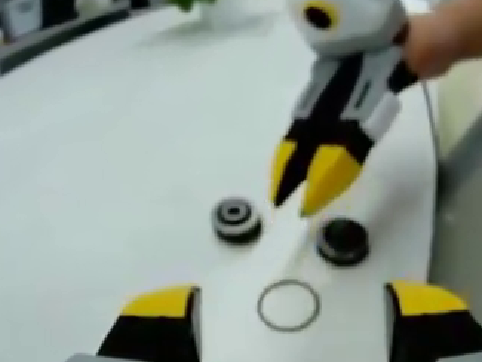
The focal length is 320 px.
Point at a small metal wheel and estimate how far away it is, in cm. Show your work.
Position in the image: (236, 221)
Edge pixels: (218, 204), (254, 240)
Apparent size = √((254 − 218)² + (240 − 204)²) = 51 px
Physical size ≈ 4.3 cm
Distance from the camera = focal length × physical size ÷ apparent size = 320 × 4.3 ÷ 51 = 27.0 cm
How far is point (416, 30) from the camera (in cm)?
23.0
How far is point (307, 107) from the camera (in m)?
0.241
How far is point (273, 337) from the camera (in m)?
0.184
